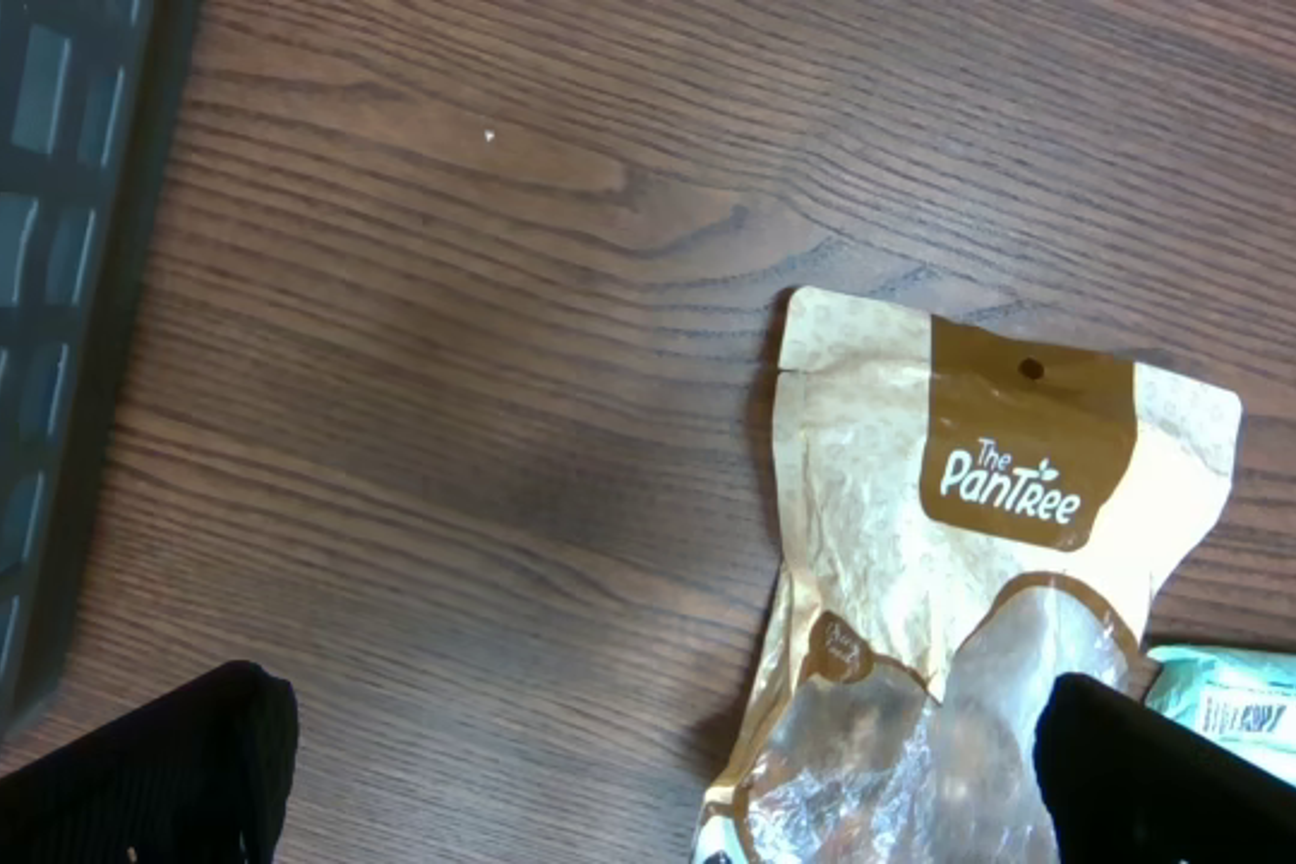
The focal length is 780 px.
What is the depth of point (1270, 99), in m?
0.24
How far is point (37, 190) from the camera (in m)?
0.18
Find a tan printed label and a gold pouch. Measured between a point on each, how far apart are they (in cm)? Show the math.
Tan printed label: at (1033, 421), depth ≈ 22.9 cm
Gold pouch: at (1002, 466), depth ≈ 22.7 cm
Offset in the image plane ≈ 1.7 cm
Depth offset = 22.9 - 22.7 = 0.2 cm
Total distance = √(offset in the image plane² + depth offset²) = √(1.7² + 0.2²) = 1.7 cm
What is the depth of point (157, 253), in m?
0.25
